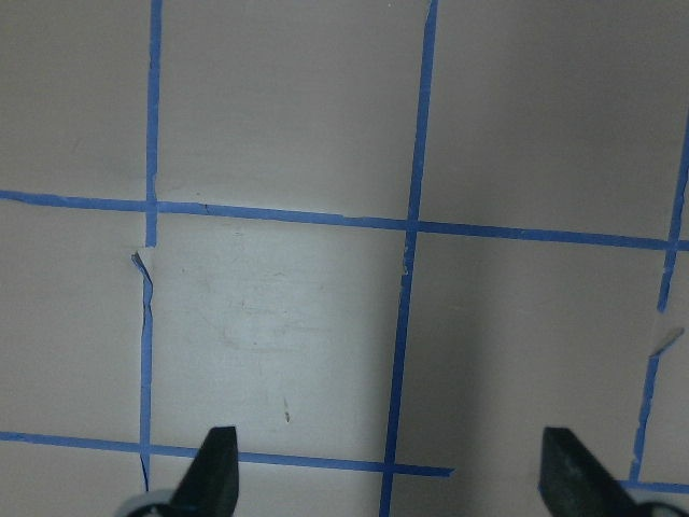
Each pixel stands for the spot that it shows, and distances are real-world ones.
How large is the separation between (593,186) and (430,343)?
0.208 meters

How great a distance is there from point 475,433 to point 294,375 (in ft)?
0.612

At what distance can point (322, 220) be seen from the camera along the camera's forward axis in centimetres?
46.5

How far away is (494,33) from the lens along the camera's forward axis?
44.1cm

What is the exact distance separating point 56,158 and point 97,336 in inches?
6.74

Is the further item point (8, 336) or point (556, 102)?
point (8, 336)

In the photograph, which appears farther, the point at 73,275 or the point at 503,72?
the point at 73,275

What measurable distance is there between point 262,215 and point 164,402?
8.21 inches

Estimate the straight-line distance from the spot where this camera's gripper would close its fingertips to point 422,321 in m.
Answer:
0.322

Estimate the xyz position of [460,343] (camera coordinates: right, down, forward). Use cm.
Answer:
(10.8, 7.9, 47.9)

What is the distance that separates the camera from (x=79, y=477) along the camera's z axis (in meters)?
0.503

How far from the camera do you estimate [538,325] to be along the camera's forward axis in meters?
0.475

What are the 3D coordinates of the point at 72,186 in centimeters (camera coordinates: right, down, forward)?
(-25.6, -6.9, 46.4)

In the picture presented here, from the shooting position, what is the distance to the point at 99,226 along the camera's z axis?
0.469 meters

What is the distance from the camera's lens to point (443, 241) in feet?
1.529

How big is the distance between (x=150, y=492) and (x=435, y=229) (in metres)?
0.387

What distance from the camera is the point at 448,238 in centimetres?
46.6

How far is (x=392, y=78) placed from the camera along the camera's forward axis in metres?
0.447

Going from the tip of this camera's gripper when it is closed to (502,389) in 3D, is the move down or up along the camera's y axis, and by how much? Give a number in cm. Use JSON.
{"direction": "down", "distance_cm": 6.7}

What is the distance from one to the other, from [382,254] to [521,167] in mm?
149

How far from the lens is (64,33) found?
0.446 metres

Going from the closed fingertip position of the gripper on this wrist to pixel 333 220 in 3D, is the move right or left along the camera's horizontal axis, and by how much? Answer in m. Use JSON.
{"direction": "left", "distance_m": 0.026}

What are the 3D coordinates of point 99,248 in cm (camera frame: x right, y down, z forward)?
(-23.4, -1.2, 47.1)

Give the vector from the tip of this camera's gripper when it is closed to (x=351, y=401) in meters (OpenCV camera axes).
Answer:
(-0.008, 0.080, 0.328)
